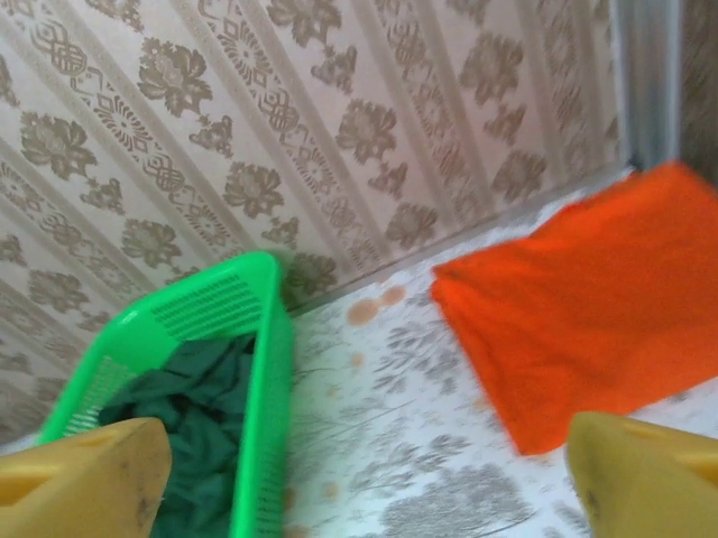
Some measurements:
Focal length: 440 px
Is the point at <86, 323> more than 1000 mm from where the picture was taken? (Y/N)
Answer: N.
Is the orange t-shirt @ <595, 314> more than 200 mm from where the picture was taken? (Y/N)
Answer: Y.
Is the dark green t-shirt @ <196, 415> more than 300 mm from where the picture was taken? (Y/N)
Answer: Y.
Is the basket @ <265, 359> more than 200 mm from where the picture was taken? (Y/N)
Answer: Y.
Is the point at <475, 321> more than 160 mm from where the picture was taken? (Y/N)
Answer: Y.
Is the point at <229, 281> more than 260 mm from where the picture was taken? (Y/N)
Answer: Y.
